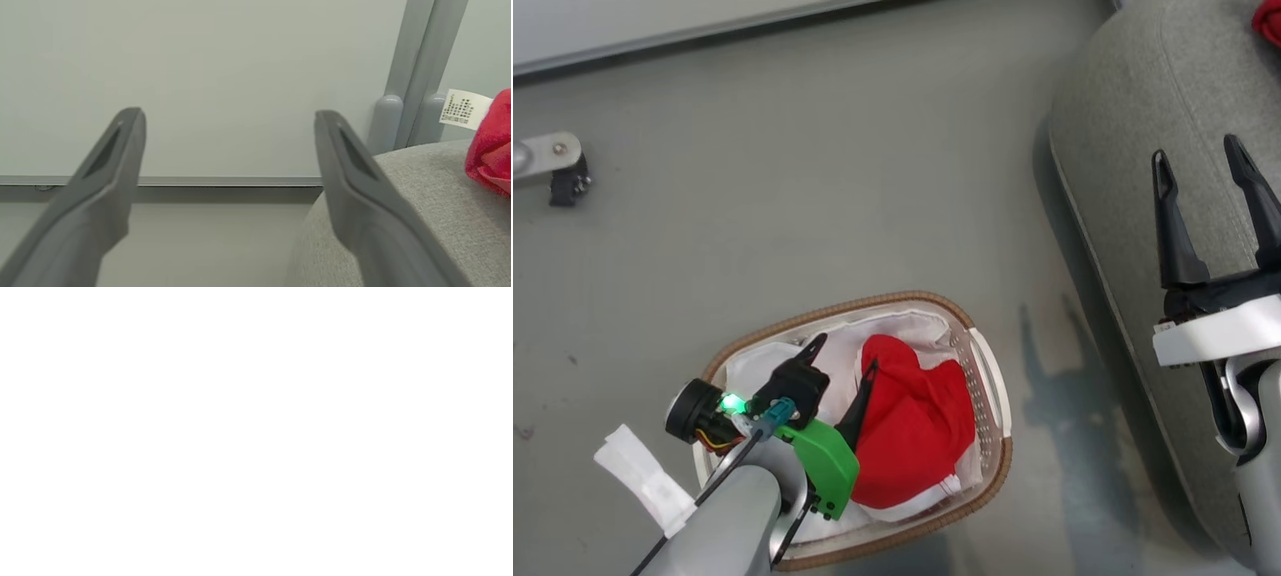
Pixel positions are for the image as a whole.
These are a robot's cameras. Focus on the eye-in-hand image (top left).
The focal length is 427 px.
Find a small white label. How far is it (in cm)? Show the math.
Pixel: (465, 107)
Edges: (443, 104), (485, 115)
Span in pixels = sqrt((485 - 443)^2 + (115 - 104)^2) = 43 px
Real span ≈ 3.0 cm
Depth = focal length * real span / span in pixels = 427 * 3.0 / 43 = 29.8 cm
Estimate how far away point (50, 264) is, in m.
0.069
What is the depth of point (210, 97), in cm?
61.5
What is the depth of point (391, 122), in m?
0.620
